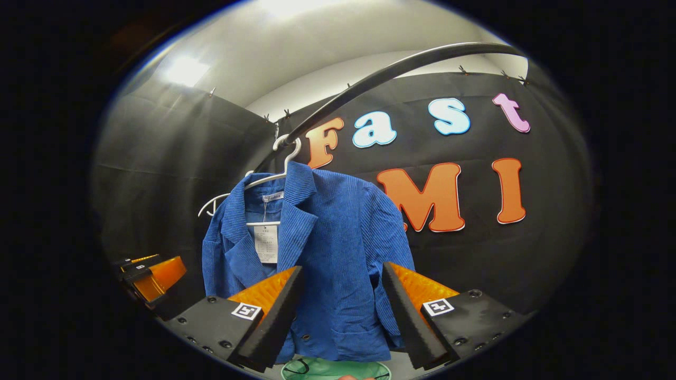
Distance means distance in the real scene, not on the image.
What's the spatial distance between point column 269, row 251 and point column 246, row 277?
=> 8 cm
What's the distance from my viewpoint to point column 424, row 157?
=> 67 cm
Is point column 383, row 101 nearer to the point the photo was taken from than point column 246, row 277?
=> no
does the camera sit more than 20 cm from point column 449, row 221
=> yes
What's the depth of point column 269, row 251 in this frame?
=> 32 cm
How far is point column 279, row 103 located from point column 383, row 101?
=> 157 cm
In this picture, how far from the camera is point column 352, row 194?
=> 29 cm
